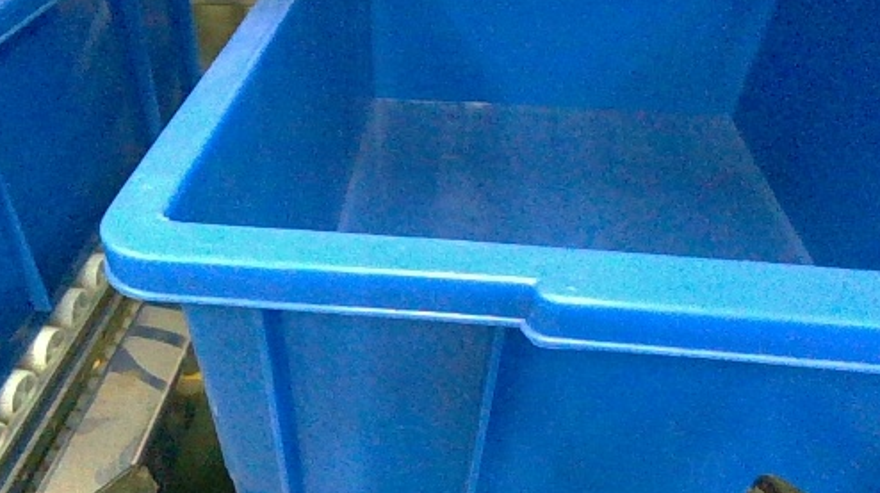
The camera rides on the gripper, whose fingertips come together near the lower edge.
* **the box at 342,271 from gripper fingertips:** 3 inches
